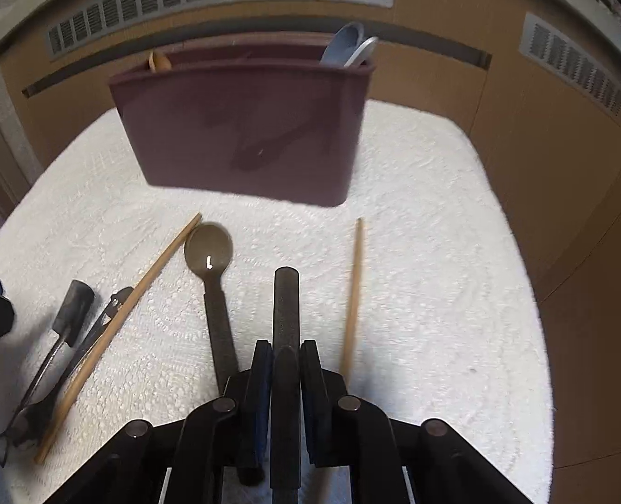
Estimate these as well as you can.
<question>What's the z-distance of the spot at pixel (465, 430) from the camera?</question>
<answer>11.3 centimeters</answer>
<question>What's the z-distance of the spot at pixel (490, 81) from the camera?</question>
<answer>30.2 centimeters</answer>
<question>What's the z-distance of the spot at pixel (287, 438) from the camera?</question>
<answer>9.2 centimeters</answer>
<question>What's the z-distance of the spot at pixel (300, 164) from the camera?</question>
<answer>18.3 centimeters</answer>
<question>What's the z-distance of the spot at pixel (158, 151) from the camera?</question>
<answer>18.9 centimeters</answer>
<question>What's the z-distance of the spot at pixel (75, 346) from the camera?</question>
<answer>12.5 centimeters</answer>
